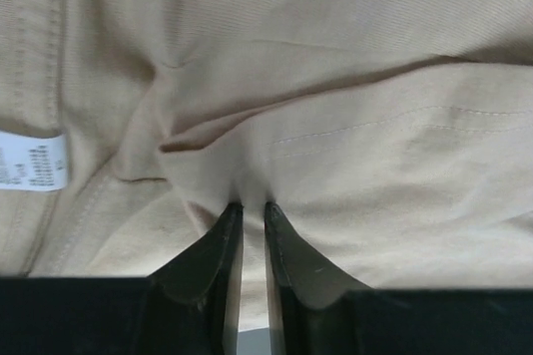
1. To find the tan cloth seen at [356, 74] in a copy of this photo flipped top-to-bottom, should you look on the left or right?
right
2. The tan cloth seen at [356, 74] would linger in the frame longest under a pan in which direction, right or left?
right
